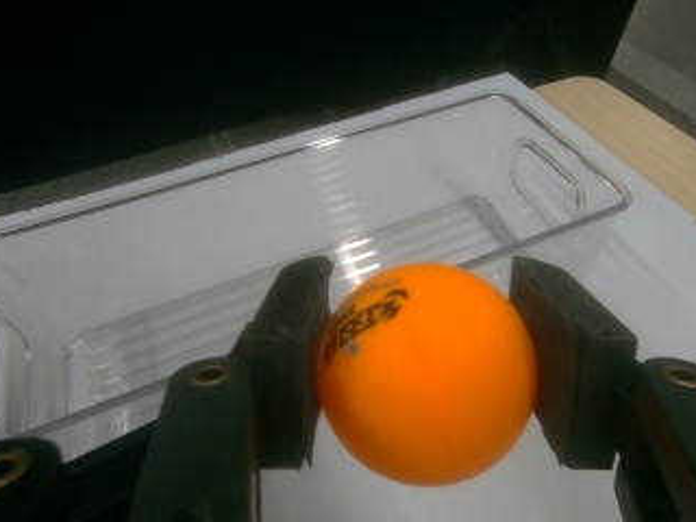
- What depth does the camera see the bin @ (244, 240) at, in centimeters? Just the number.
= 25.4
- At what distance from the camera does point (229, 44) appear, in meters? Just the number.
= 1.047
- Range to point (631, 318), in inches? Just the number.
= 9.2
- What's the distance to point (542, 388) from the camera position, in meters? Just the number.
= 0.080
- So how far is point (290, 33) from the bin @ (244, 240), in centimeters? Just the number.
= 96.7
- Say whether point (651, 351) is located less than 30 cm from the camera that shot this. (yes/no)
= Yes
